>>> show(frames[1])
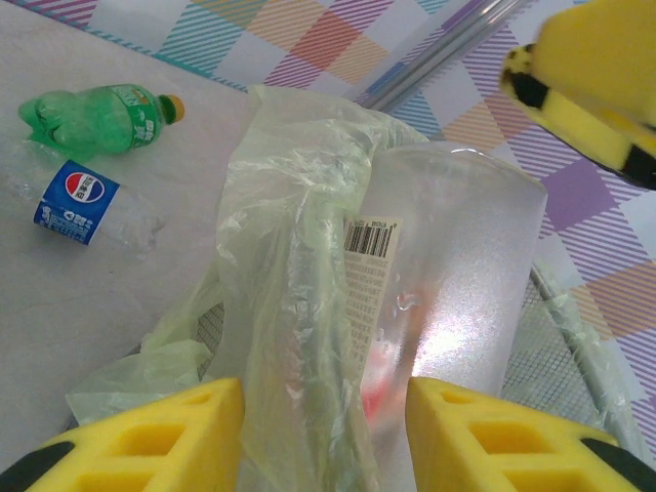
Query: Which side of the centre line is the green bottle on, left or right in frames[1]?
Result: left
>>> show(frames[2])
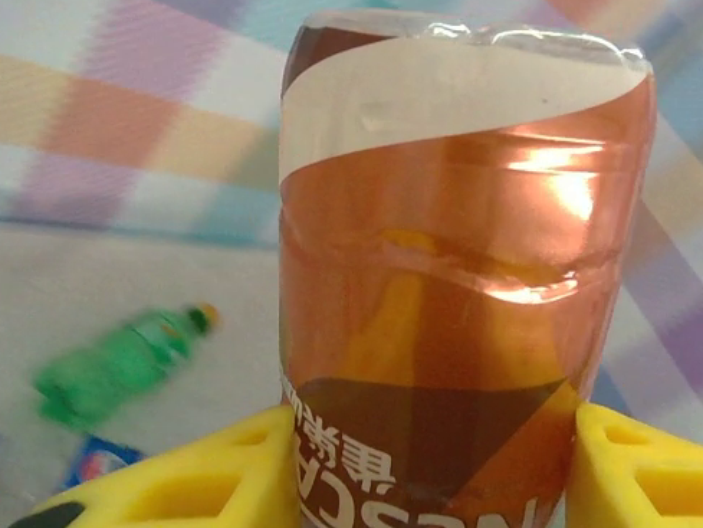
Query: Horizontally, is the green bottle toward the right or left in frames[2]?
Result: left
